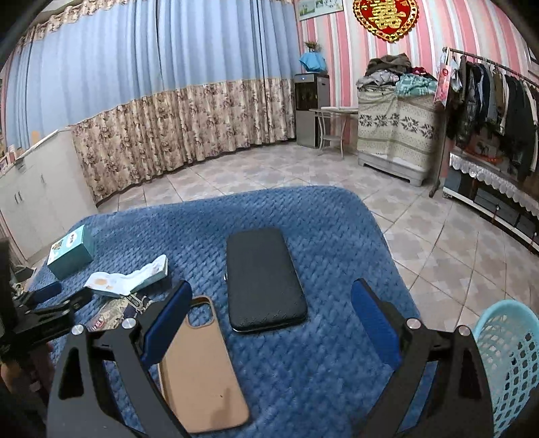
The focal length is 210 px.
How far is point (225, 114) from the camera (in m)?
2.245
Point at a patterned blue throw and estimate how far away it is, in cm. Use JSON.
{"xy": [313, 379], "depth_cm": 14.1}
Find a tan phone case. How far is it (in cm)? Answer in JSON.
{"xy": [201, 389], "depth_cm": 13.3}
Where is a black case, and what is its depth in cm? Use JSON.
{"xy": [266, 298], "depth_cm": 20.7}
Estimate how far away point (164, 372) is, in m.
0.142
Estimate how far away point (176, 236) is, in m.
0.324
